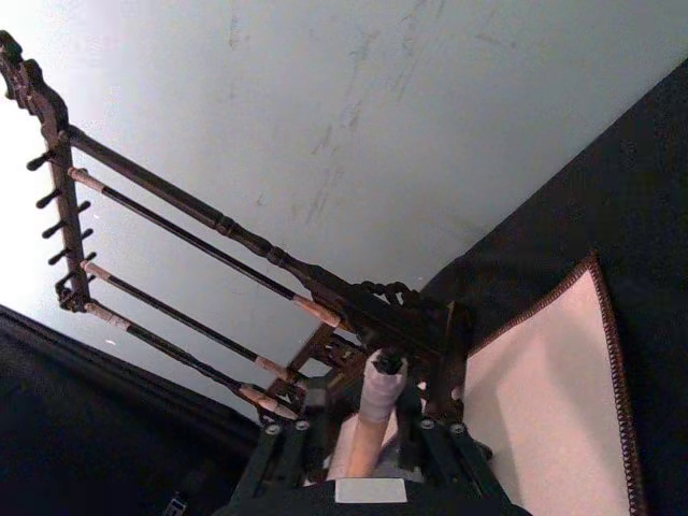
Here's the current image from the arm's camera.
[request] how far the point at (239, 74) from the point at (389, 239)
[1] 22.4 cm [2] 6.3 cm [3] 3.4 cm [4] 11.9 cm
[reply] 1
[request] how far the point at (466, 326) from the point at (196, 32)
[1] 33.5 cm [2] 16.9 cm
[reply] 1
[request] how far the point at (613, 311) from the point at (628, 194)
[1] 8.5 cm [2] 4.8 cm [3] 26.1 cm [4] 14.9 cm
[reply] 1
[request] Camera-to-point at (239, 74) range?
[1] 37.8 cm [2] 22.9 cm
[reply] 1
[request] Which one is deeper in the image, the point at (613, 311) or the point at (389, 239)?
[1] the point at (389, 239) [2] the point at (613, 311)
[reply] 1
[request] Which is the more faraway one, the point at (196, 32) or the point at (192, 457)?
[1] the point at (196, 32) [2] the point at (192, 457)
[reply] 2
